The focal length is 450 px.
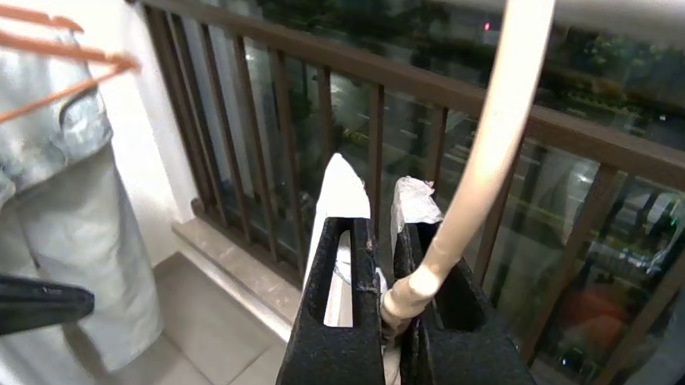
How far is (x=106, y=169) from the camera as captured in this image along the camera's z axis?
95.1cm

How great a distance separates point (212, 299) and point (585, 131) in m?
1.525

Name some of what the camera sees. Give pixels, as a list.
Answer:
- white wire hanger (492,137)

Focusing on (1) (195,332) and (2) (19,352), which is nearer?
(2) (19,352)

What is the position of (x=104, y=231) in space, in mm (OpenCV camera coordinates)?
(-503, 83, 945)

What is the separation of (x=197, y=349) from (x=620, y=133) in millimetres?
1472

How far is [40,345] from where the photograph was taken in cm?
89.2

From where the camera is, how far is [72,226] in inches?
34.94

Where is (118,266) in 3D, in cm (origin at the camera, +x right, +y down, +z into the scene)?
(-50.3, 16.5, 100.2)

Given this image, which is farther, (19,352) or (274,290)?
(274,290)

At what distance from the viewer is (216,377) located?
4.838ft

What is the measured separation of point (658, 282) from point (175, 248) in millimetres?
1514

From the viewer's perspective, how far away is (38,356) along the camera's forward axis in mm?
894

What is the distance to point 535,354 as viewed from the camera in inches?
34.20

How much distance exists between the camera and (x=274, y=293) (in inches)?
48.82

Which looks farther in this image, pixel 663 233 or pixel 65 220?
pixel 65 220

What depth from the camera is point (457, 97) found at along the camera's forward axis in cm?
64.5

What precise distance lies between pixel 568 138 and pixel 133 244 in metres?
0.925
